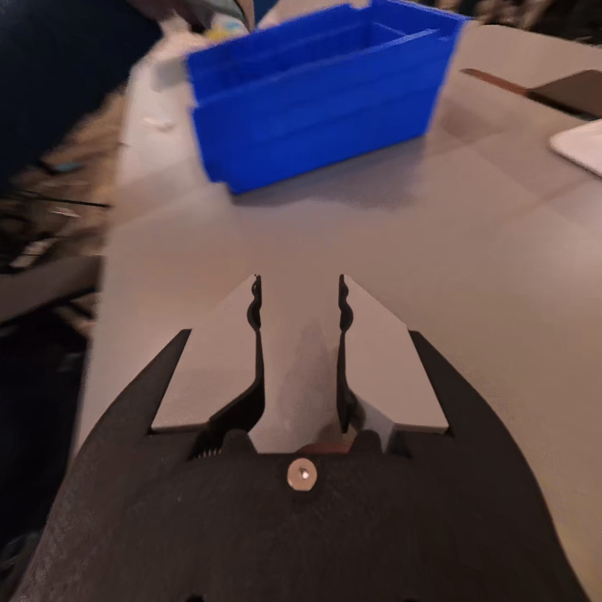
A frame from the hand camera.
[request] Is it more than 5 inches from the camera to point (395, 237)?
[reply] Yes.
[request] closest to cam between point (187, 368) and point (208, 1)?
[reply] Point (187, 368).
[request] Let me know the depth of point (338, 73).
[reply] About 9.5 inches.
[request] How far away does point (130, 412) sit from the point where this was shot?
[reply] About 2.5 inches.
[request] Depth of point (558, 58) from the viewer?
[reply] About 15.1 inches.
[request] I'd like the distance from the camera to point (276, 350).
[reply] About 7.9 inches.
